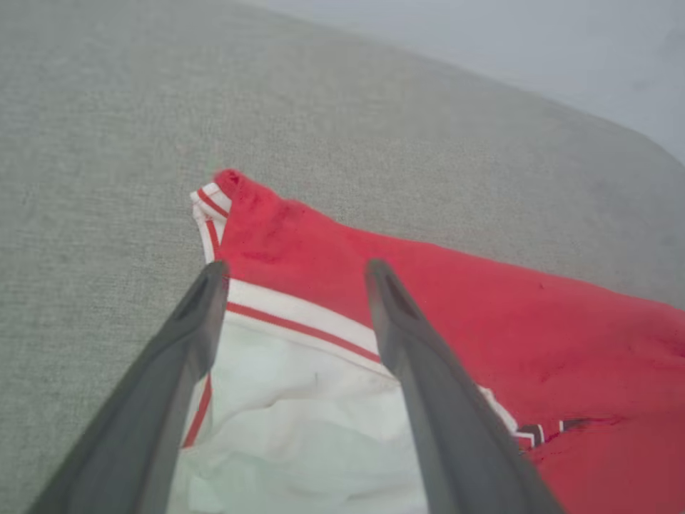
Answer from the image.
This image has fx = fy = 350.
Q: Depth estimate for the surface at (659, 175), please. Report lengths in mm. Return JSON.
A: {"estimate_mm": 449}
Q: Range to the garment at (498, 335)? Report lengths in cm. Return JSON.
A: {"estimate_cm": 22.3}
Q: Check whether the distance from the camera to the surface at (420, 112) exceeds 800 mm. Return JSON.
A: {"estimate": false}
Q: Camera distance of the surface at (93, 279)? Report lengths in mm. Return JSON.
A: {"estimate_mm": 150}
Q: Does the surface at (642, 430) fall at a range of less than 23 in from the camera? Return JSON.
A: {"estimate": true}
